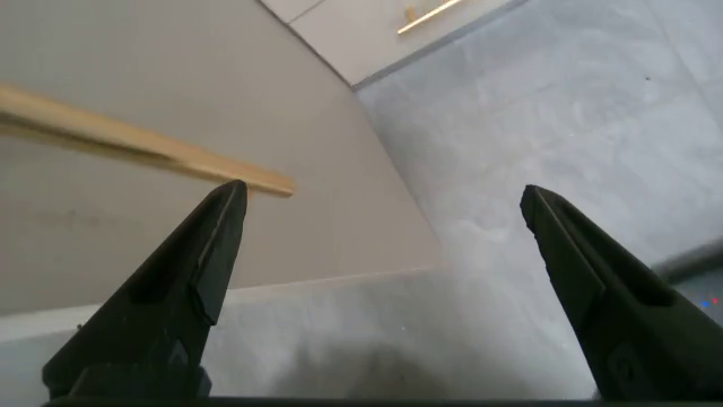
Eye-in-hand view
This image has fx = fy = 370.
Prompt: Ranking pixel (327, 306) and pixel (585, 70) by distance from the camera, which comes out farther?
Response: That would be pixel (327, 306).

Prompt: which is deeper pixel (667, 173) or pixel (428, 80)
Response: That would be pixel (428, 80).

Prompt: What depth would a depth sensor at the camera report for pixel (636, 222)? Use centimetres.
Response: Roughly 58cm.

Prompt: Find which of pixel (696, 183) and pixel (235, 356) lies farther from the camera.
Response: The farther one is pixel (235, 356).

